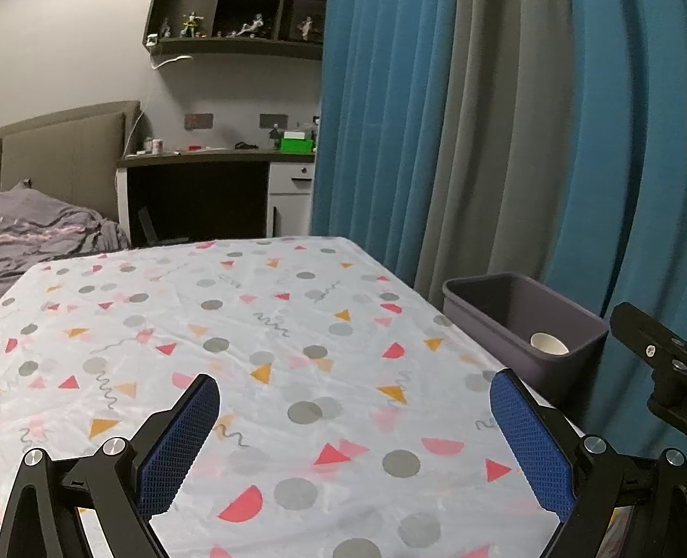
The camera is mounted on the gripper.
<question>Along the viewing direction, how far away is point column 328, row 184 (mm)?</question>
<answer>Roughly 1344 millimetres from the viewpoint.</answer>
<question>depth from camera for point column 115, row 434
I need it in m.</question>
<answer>Estimated at 0.223 metres.</answer>
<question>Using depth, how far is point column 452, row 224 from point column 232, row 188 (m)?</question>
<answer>Straight line: 1.239 metres.</answer>
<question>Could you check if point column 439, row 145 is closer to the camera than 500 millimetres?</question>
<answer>no</answer>
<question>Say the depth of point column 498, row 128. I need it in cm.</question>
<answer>Close to 56.1 centimetres.</answer>
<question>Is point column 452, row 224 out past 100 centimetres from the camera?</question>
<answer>no</answer>
